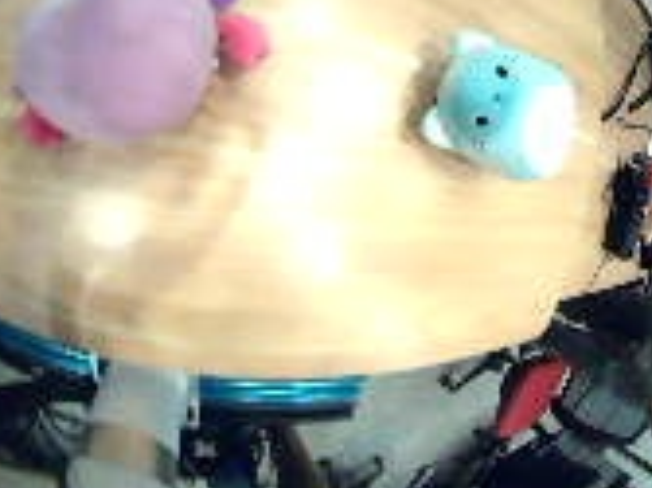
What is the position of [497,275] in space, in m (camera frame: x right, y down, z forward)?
(0.198, 0.048, 0.325)

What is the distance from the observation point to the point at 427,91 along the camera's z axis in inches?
8.69

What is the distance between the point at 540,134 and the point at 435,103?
95 millimetres

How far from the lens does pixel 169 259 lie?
222 millimetres

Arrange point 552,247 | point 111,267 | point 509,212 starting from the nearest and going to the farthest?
1. point 111,267
2. point 509,212
3. point 552,247

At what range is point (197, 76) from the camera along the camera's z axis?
0.134 m

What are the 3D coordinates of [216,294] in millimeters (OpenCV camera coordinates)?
(-88, 45, 242)

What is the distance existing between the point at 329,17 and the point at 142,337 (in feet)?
1.032

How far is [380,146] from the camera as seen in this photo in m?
0.229

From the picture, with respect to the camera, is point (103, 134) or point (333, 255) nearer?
point (103, 134)

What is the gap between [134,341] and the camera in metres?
0.242

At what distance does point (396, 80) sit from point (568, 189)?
29.9 centimetres

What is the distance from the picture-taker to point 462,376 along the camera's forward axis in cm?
166.0

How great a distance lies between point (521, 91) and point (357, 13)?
14.1 cm

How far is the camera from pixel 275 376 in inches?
11.40

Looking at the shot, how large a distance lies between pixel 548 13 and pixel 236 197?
0.411 m

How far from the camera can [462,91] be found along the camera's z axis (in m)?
0.177

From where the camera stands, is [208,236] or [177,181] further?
[208,236]

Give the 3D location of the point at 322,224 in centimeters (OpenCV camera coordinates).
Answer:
(-0.3, -1.5, 24.2)

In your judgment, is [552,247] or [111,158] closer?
[111,158]

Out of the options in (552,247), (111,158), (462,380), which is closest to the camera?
(111,158)

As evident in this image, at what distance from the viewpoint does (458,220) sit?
0.914 ft

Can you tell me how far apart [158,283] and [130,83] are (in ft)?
0.531
